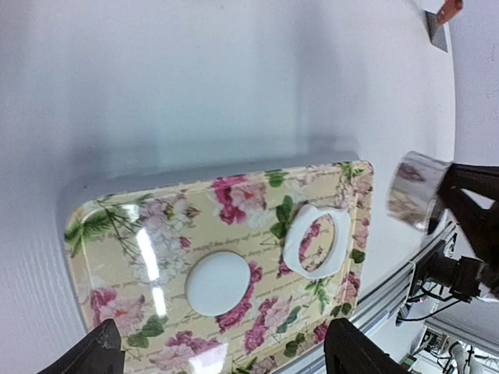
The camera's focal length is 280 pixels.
For this image, determine the depth of the floral board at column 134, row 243. Answer in a sentence. -> The distance from the camera to the floral board is 17.0 centimetres.
Sideways distance, fingertips to the floral board? Answer in a sentence. -> The sideways correction needed to align the end effector with the floral board is 6.0 centimetres left.
